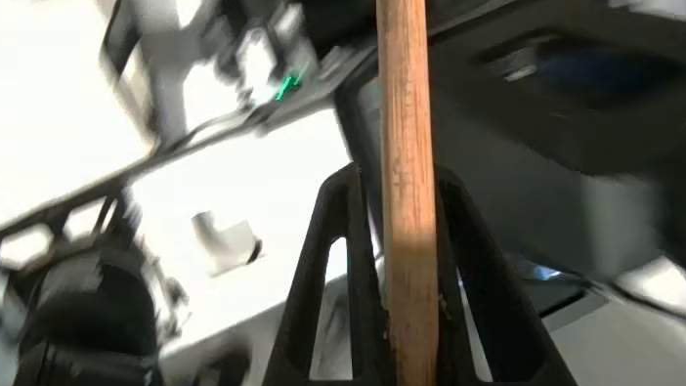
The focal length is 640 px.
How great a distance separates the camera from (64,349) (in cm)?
36.3

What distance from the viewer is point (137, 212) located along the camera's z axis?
1.483ft

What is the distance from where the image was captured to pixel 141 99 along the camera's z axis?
756 millimetres

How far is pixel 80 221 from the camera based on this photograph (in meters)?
0.441

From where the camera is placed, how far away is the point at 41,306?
392 millimetres

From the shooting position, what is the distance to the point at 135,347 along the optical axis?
38.3 centimetres

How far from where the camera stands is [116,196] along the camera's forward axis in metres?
0.442

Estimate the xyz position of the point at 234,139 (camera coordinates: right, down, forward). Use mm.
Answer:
(-78, -37, 446)

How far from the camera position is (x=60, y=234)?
440 mm

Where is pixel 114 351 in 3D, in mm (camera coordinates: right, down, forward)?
(-139, 96, 374)
